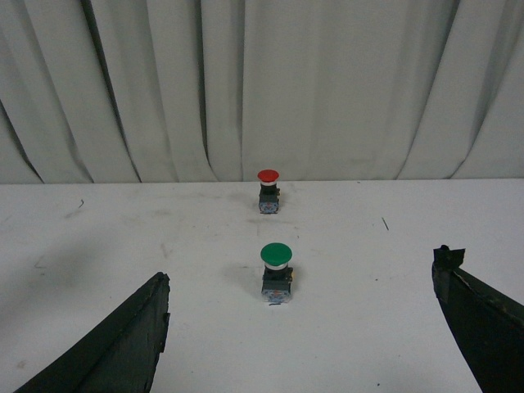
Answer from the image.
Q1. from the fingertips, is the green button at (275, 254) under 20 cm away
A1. no

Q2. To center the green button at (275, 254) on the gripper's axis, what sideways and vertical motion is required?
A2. right 0.7 cm, down 18.4 cm

